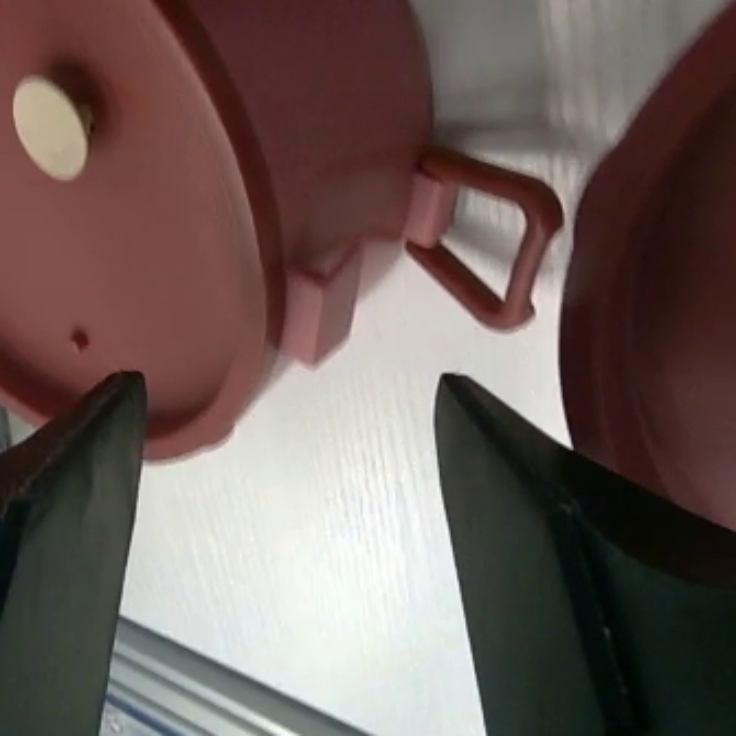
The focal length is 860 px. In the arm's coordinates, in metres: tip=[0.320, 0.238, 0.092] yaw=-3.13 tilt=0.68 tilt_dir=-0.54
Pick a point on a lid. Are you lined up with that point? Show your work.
Lid: pixel (23, 137)
Going straight down, the gripper lands at: (480, 218)
Gap right in the image ≈ -0.076 m
Gap up in the image ≈ 0.027 m
Image right, in the arm's axes = (cos(yaw), sin(yaw)) = (cos(-3.13), sin(-3.13)) = (-1.000, -0.012)
Image up, in the arm's axes = (-sin(yaw), cos(yaw)) = (0.012, -1.000)
Move = gap right × image right + gap up × image up = -0.076 × (-1.000, -0.012) + 0.027 × (0.012, -1.000) = (0.076, -0.026) m
New position = tip + move = (0.320, 0.238) + (0.076, -0.026) = (0.396, 0.212) m
Length of the move = √(0.076² + (-0.026)²) = 0.080 m
Lined up (within 0.02 m)? 0.080 ≥ 0.02, so no
